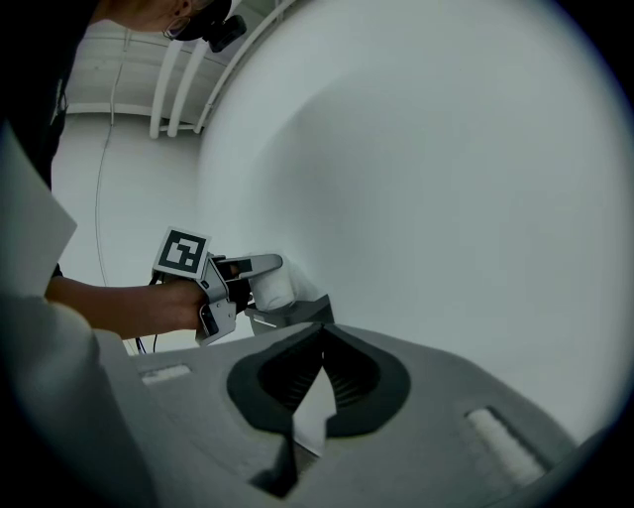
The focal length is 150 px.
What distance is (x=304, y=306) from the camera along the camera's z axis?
0.27 m

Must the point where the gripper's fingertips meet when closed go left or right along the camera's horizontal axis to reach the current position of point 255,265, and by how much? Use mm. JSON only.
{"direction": "left", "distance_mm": 94}

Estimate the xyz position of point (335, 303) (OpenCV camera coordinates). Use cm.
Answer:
(3.2, 9.7, 27.5)

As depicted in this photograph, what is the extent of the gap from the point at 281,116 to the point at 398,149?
334mm

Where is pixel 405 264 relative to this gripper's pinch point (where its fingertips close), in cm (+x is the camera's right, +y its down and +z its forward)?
(13.1, -3.6, 8.9)

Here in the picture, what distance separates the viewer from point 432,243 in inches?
6.73

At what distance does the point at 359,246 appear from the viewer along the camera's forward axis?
0.776 ft

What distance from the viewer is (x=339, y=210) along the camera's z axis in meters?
0.25

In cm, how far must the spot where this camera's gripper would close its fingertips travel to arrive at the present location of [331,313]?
19.6

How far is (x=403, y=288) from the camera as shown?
0.654ft

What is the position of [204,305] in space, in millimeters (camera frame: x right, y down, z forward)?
(-160, 74, 175)

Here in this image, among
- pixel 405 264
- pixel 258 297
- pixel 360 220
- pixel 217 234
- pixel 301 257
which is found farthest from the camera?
pixel 217 234

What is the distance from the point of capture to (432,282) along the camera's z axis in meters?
0.17

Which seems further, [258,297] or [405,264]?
[258,297]

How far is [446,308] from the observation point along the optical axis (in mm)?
163

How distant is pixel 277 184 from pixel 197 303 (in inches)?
11.83

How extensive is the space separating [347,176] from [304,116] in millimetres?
201

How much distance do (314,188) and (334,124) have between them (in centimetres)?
13.1

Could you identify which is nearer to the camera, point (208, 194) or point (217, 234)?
point (217, 234)

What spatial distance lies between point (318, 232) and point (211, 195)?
776 millimetres

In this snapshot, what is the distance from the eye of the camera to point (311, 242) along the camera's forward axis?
0.968ft

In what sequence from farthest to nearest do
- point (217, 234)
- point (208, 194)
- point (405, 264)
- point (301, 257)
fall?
point (208, 194) → point (217, 234) → point (301, 257) → point (405, 264)

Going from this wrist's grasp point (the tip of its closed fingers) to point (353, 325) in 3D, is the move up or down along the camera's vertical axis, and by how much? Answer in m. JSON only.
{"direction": "down", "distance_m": 0.083}

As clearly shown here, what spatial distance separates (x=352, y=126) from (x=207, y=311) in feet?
1.22

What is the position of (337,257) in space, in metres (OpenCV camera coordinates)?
(0.033, 0.009, 0.263)

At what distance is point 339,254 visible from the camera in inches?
10.24

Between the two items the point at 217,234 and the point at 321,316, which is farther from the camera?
the point at 217,234
